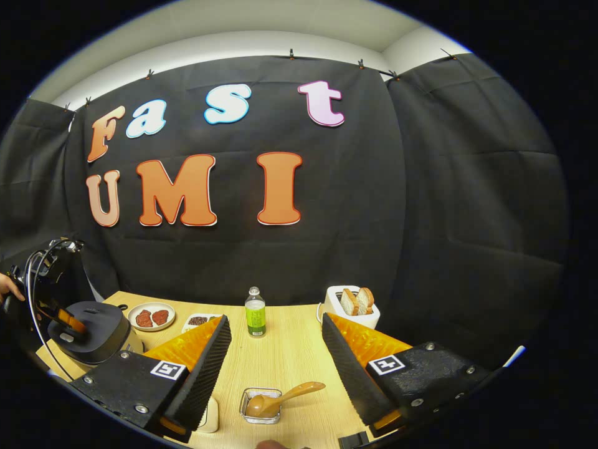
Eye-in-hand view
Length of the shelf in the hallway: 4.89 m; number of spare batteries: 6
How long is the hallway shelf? 4.89 m
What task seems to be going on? It looks like a gripper is being used to handle food and kitchen items on a table.
Which one is closer to the lens, the spot at pixel x=109, y=289 or the green bottle located at x=255, y=313, in this image? The green bottle located at x=255, y=313.
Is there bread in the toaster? Yes, there are slices of bread in the toaster.
Could you estimate how far the wooden table located at x=282, y=355 is from the camera in cm? ~45.6 cm.
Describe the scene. A fisheye view shows a light wooden table in front of a black curtain with large colorful letters on it. On the table are a bottle, a white toaster with bread, a plate with dark red pieces of food and a small container with a wooden spoon. Two gripper jaws with black and white markers reach in from the bottom.
